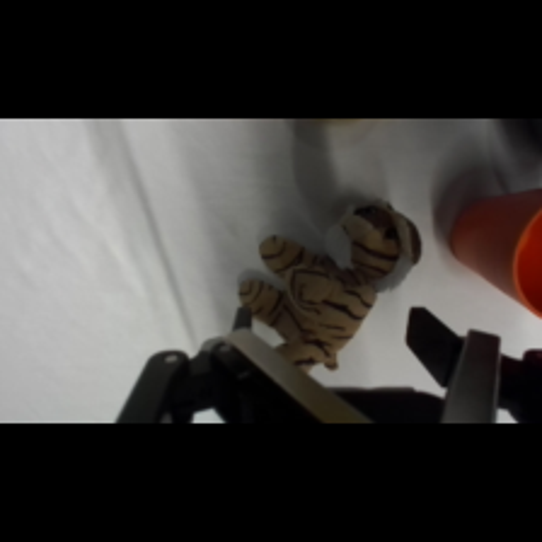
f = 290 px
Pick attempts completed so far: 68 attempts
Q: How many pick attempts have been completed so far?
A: So far, 68 attempts have been completed.
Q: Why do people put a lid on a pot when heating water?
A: A lid traps heat and steam, so the water boils sooner.
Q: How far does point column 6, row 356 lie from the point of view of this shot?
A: The distance from the camera to point column 6, row 356 is 27.2 cm.
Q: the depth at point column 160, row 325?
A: The z-distance from the camera to point column 160, row 325 is 26.0 cm.
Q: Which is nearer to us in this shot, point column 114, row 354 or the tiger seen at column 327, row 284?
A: Of the tiger seen at column 327, row 284 and point column 114, row 354, the one nearer the lens is the tiger seen at column 327, row 284.
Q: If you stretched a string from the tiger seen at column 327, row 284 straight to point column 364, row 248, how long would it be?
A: Going straight from the tiger seen at column 327, row 284 to point column 364, row 248 covers 3.3 cm.
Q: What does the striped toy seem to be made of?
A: It seems to be made of soft, plush fabric.
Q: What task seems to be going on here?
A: The gripper seems to be getting ready to pick up the stuffed animal.
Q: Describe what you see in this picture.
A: A striped plush animal lies on a white cloth-like surface below a dark gripper, with an orange-red cup-like object at the right edge.
